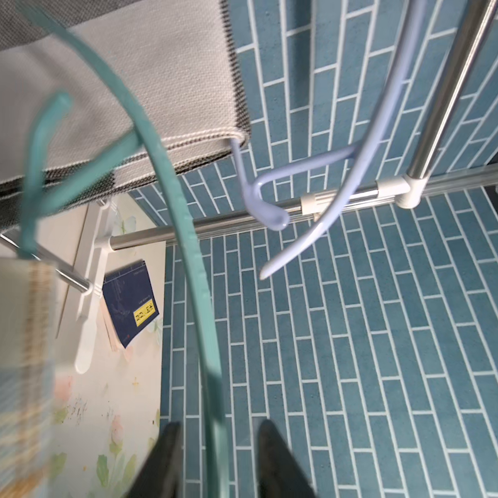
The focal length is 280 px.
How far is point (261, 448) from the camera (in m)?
0.081
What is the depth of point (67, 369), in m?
0.380
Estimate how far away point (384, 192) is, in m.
0.358
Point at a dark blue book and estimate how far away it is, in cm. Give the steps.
Position in the image: (129, 298)
Opposite edges: (120, 268), (141, 330)
Span in the image = sqrt((141 - 120)^2 + (330 - 268)^2) = 65 px
Physical span: about 13.5 cm
Depth = focal length * physical span / span in the image = 280 * 13.5 / 65 = 58.2 cm
